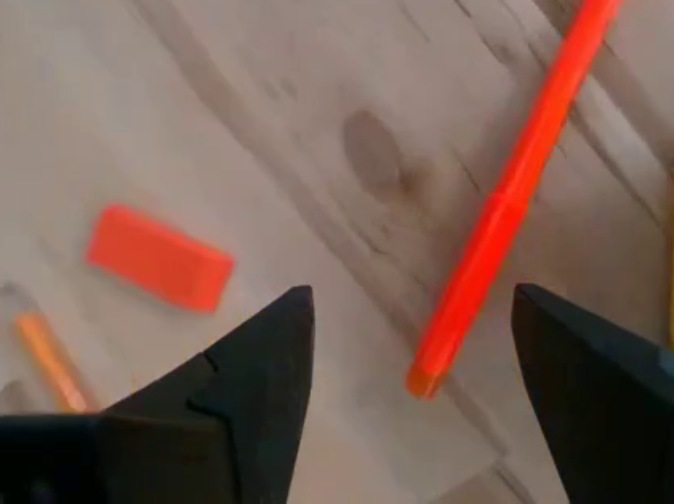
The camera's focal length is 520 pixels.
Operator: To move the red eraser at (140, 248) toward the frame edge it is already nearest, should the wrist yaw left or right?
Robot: Right
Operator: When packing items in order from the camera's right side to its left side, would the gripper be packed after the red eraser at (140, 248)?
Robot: No
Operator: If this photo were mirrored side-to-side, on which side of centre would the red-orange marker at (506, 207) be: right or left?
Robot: Left
